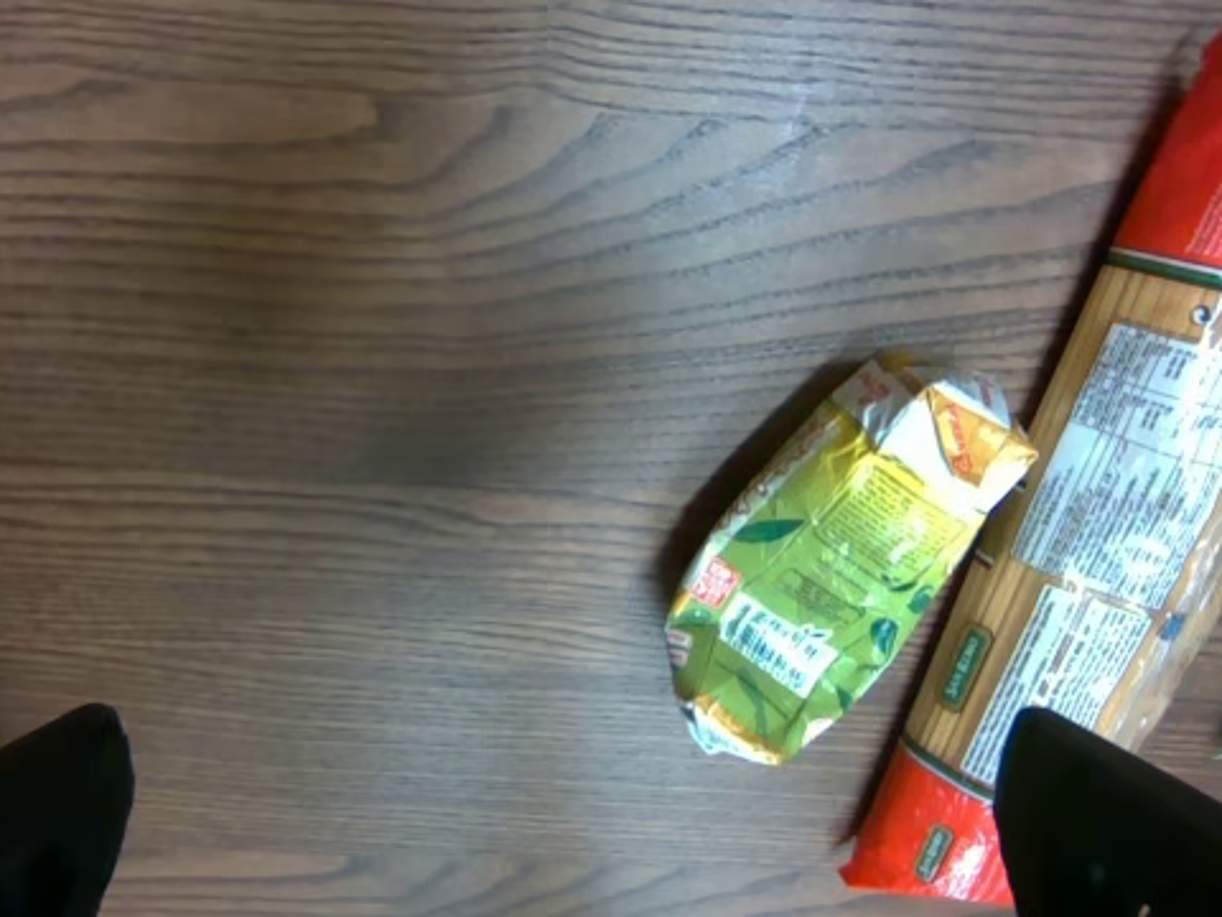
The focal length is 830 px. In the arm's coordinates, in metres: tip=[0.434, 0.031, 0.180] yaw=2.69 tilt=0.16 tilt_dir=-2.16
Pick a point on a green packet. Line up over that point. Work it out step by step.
Green packet: at (838, 543)
Spot straight below the gripper: (538, 393)
Offset right in the picture ≈ 0.089 m
Offset up in the picture ≈ -0.035 m
Picture right, in the arm's axes = (cos(yaw), sin(yaw)) = (cos(2.69), sin(2.69)) = (-0.900, 0.436)
Picture up, in the arm's axes = (-sin(yaw), cos(yaw)) = (-0.436, -0.900)
Move = offset right · picture right + offset up · picture up = 0.089 · (-0.900, 0.436) + (-0.035) · (-0.436, -0.900) = (-0.065, 0.070) m
Goal = tip + move = (0.434, 0.031) + (-0.065, 0.070) = (0.369, 0.101) m
Distance to move = √((-0.065)² + 0.070²) = 0.096 m
Already lined up (within 0.02 m)? 0.096 ≥ 0.02, so no
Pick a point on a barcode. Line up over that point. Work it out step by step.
Barcode: at (787, 650)
Spot straight below the gripper: (538, 393)
Offset right in the picture ≈ 0.080 m
Offset up in the picture ≈ -0.073 m
Picture right, in the arm's axes = (cos(yaw), sin(yaw)) = (cos(2.69), sin(2.69)) = (-0.900, 0.436)
Picture up, in the arm's axes = (-sin(yaw), cos(yaw)) = (-0.436, -0.900)
Move = offset right · picture right + offset up · picture up = 0.080 · (-0.900, 0.436) + (-0.073) · (-0.436, -0.900) = (-0.040, 0.101) m
Goal = tip + move = (0.434, 0.031) + (-0.040, 0.101) = (0.394, 0.132) m
Distance to move = √((-0.040)² + 0.101²) = 0.109 m
Already lined up (within 0.02 m)? 0.109 ≥ 0.02, so no
